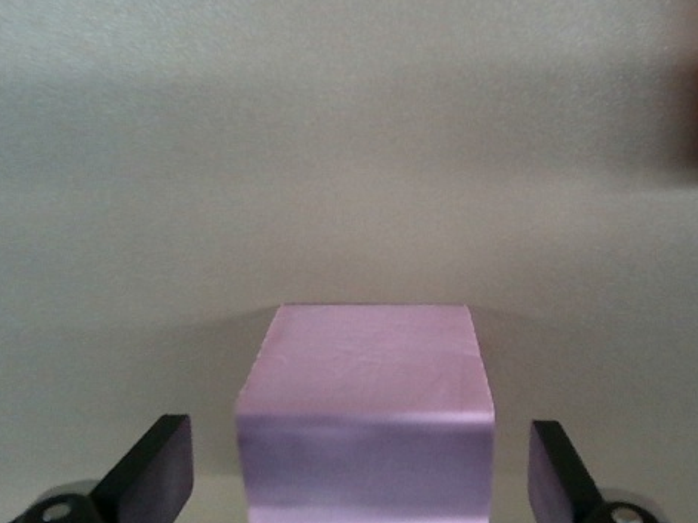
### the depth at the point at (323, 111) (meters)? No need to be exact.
About 0.17 meters.

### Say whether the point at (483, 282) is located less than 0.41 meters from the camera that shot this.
Yes.

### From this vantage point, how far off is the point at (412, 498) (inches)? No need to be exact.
About 5 inches.

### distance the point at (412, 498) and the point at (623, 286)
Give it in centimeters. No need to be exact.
About 10 centimeters.

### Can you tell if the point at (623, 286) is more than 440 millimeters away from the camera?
No.

